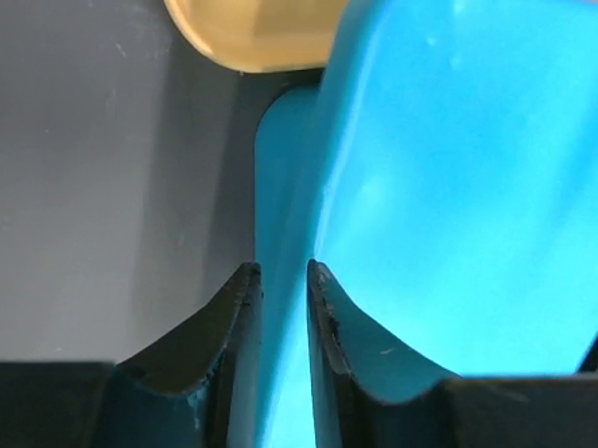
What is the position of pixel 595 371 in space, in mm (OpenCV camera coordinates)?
(270, 135, 490)

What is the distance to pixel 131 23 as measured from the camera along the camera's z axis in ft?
0.51

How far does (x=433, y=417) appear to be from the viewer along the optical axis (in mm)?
33

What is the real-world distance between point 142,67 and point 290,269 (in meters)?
0.08

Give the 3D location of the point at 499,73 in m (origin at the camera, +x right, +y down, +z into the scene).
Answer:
(0.057, -0.043, 0.151)

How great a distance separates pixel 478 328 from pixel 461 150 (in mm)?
82

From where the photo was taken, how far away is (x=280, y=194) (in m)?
0.18

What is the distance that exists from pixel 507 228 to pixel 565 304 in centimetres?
7.0

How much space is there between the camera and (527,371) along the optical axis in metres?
0.25

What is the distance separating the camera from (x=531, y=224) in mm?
192

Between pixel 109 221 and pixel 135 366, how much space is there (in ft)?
0.39

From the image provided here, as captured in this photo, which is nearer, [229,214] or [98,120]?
[98,120]

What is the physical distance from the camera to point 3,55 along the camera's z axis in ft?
0.47

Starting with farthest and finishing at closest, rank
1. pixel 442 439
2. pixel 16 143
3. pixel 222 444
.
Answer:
pixel 16 143, pixel 222 444, pixel 442 439

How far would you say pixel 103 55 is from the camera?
15.5 cm

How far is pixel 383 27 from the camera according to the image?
0.420ft

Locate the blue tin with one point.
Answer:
[284,182]
